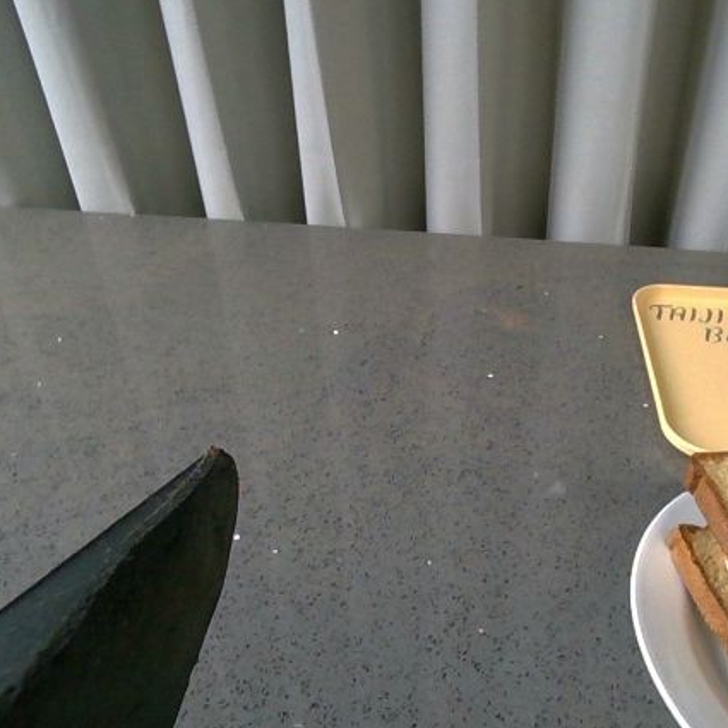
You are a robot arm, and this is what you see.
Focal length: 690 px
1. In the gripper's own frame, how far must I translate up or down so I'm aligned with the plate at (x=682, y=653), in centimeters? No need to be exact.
The up/down move of the end effector in its own frame that lines it up with the plate at (x=682, y=653) is 21 centimeters down.
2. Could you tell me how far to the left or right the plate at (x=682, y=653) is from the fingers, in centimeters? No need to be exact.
10 centimeters right to line up with the plate at (x=682, y=653).
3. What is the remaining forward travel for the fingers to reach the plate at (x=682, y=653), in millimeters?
114 millimeters or so.
